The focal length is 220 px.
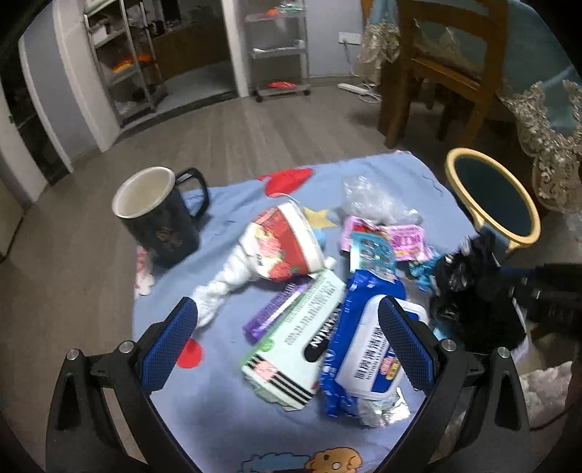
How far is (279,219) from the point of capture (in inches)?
10.23

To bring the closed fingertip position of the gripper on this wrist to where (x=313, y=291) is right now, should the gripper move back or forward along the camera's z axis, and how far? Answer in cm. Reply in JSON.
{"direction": "forward", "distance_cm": 7.5}

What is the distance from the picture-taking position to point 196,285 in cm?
25.5

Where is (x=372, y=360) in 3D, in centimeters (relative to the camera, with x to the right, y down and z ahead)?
(7.1, 10.3, 15.9)

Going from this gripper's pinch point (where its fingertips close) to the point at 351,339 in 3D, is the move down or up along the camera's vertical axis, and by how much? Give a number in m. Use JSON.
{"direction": "down", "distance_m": 0.050}

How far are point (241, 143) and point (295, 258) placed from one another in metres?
0.800

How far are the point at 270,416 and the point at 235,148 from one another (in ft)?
2.976

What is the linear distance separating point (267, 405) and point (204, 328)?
108mm

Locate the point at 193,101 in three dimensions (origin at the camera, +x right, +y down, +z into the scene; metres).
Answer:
(-0.731, -1.049, 1.378)

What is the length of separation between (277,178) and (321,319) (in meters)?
0.224

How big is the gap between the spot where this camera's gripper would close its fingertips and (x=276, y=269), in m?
0.107

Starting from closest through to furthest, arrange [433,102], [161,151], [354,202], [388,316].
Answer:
[388,316] < [354,202] < [161,151] < [433,102]

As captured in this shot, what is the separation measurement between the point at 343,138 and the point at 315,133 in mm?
124

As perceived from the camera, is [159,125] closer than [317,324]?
No

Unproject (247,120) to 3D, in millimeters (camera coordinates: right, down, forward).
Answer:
(-206, -595, 1015)

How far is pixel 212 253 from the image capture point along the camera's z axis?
0.277 metres

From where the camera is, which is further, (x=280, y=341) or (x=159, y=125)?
(x=159, y=125)

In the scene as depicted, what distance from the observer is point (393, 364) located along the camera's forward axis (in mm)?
157

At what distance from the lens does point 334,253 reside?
0.272 meters

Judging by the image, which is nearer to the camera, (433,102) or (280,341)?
(280,341)

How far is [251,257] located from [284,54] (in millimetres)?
1273

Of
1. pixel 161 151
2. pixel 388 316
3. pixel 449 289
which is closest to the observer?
pixel 388 316

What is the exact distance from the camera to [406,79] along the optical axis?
555 mm

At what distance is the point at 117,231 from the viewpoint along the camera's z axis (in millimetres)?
652

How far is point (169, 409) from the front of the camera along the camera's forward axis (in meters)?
0.164

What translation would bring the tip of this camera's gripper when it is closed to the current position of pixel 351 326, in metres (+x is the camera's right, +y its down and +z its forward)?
(0.052, 0.037, 0.039)

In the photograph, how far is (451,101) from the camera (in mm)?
659
